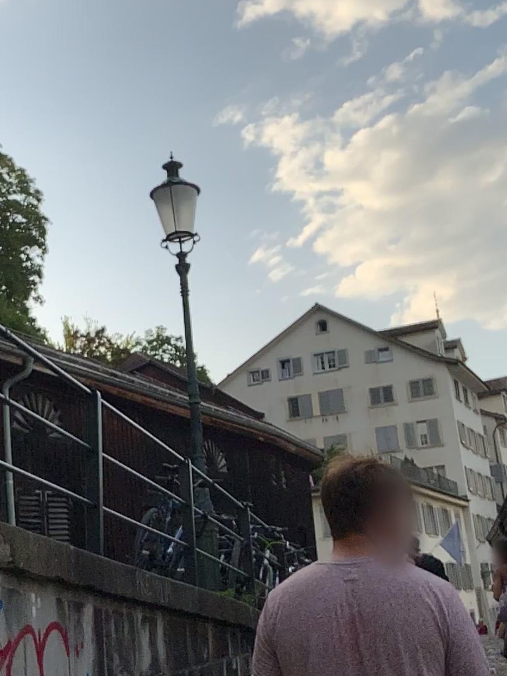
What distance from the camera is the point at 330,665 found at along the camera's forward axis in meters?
2.20

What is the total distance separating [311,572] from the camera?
2351 millimetres

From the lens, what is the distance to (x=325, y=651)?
222 centimetres

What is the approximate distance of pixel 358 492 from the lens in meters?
2.42
